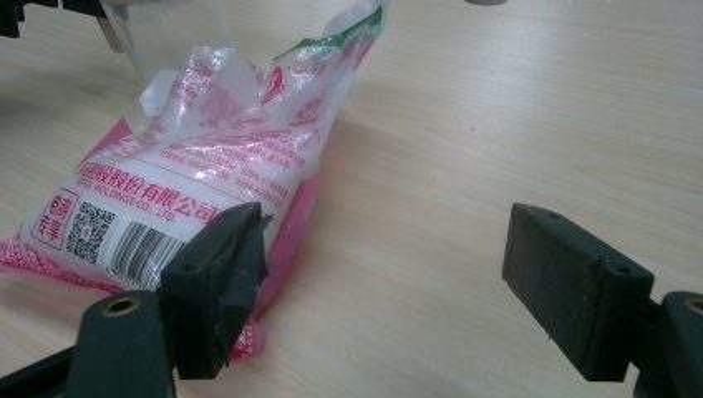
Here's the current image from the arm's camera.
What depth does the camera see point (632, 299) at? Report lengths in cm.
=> 6.6 cm
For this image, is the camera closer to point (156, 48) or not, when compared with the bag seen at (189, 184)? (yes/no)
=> no
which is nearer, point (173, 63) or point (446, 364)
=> point (446, 364)
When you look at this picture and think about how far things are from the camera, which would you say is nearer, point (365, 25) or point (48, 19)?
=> point (365, 25)
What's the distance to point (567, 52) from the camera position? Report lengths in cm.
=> 31.0 cm
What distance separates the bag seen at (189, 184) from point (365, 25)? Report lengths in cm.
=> 13.4 cm
